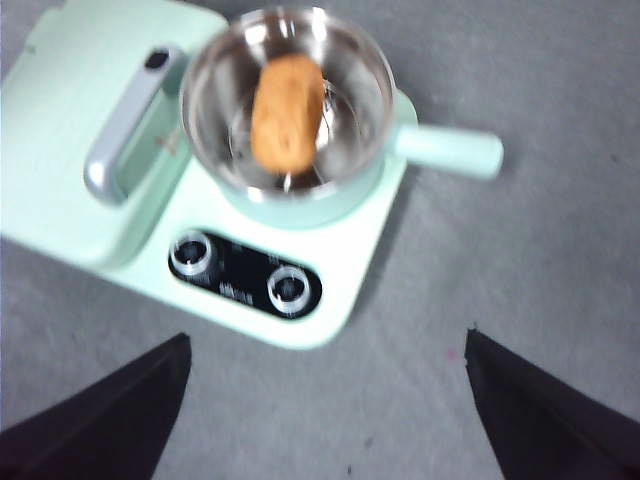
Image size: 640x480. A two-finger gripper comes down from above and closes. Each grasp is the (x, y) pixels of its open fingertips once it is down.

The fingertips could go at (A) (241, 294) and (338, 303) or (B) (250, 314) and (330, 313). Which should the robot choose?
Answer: A

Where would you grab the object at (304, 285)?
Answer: [[258, 289], [323, 291]]

